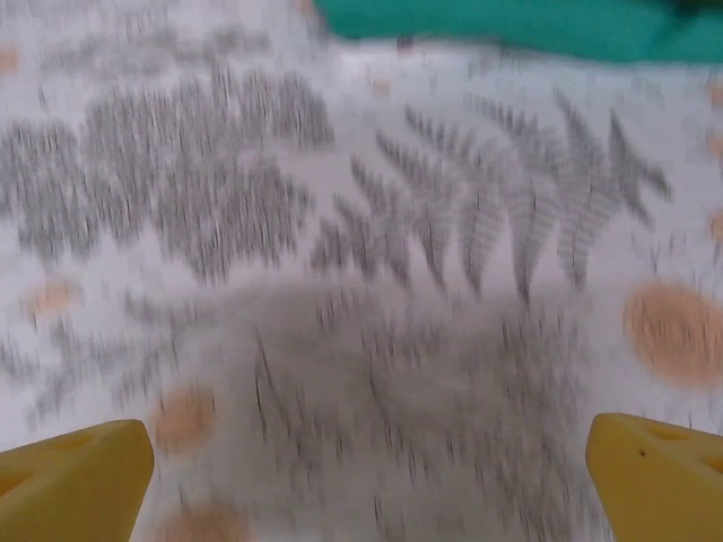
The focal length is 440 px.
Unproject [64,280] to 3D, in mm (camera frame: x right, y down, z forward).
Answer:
(-109, 4, 158)

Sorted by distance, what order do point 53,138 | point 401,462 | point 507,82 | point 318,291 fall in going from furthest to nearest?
point 507,82 > point 53,138 > point 318,291 > point 401,462

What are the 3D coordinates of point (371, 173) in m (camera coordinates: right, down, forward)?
(0.003, -0.040, 0.183)

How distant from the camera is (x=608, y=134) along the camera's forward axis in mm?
198

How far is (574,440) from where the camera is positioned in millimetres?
142

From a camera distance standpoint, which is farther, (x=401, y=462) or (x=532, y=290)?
(x=532, y=290)

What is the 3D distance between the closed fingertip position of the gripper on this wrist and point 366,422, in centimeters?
5.0

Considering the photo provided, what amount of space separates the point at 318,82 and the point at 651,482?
192 mm

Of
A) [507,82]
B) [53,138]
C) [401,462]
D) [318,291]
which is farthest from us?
[507,82]

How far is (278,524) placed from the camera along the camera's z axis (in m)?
0.129

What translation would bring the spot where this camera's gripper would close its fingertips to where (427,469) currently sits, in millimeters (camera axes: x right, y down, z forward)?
(18, 26, 43)

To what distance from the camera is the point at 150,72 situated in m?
0.203

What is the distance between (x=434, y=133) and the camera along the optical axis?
0.635 ft

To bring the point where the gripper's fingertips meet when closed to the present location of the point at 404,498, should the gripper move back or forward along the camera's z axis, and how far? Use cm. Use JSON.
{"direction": "forward", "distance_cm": 4.0}

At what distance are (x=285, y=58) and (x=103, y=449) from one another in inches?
7.41

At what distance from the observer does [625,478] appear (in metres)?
0.082

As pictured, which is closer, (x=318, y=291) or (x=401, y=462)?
(x=401, y=462)

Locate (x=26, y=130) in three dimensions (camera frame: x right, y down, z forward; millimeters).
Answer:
(-144, -60, 186)

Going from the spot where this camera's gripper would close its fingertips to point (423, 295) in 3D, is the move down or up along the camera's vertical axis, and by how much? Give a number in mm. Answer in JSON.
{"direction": "up", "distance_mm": 27}

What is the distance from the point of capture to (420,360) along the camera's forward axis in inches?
5.95

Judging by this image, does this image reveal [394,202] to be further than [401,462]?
Yes

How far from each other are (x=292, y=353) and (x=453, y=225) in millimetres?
79

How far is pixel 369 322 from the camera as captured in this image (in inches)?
6.14

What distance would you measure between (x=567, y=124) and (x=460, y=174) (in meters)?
0.060

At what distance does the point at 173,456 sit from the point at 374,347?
2.83 inches

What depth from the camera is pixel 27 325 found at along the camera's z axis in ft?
0.494
